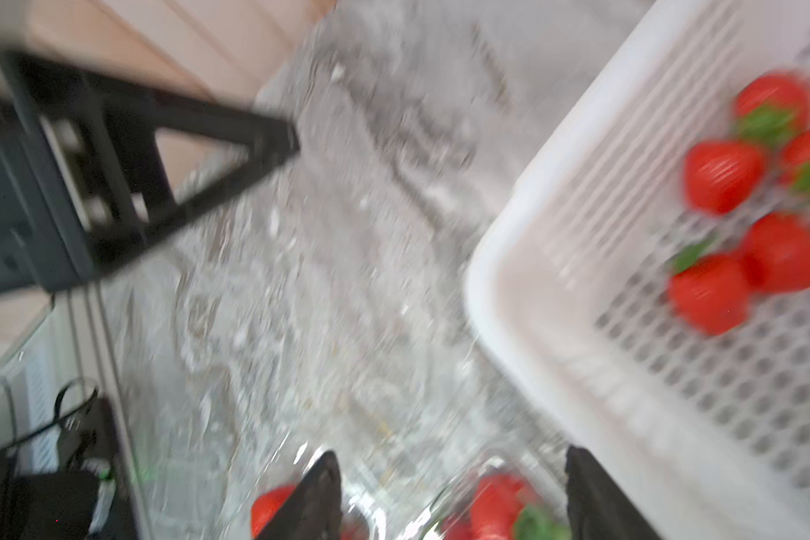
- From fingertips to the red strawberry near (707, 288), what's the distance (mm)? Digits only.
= 173
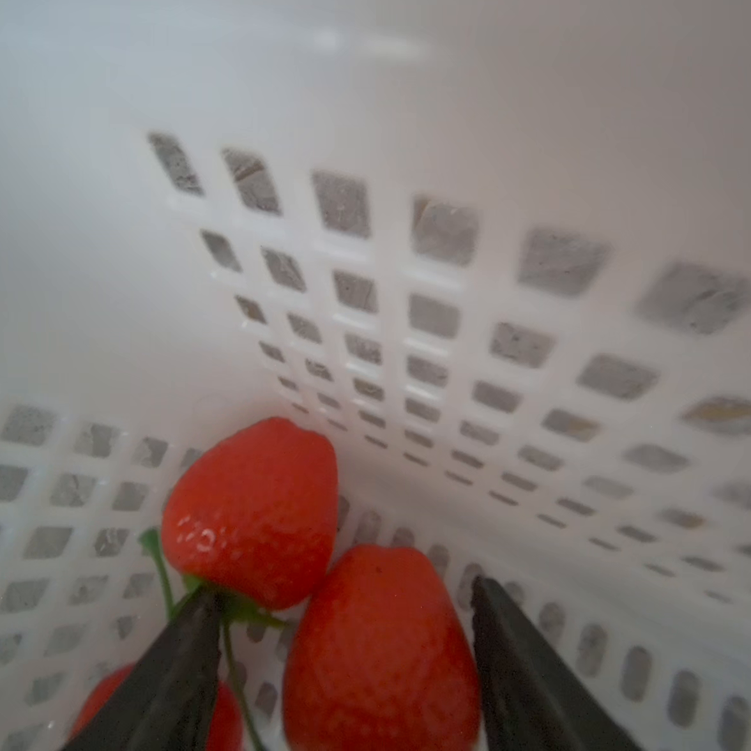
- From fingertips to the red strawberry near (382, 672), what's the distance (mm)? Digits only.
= 21
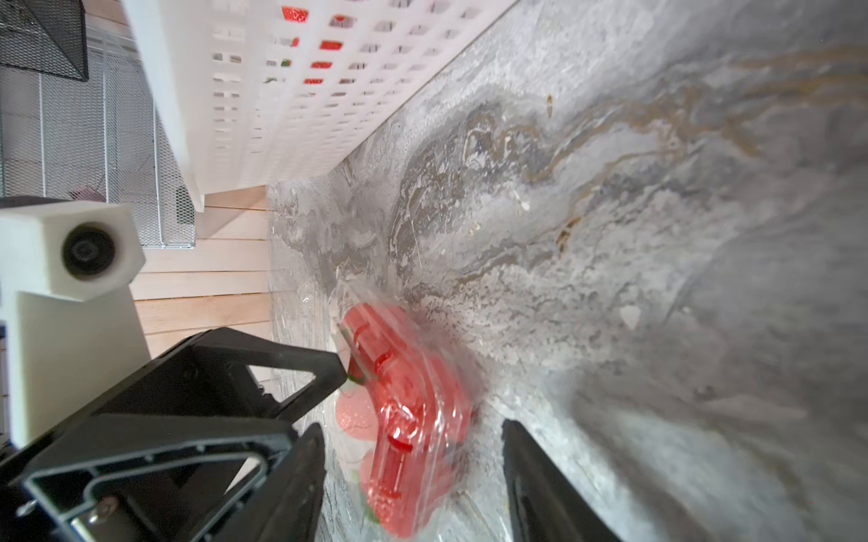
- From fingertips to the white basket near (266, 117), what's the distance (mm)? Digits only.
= 140
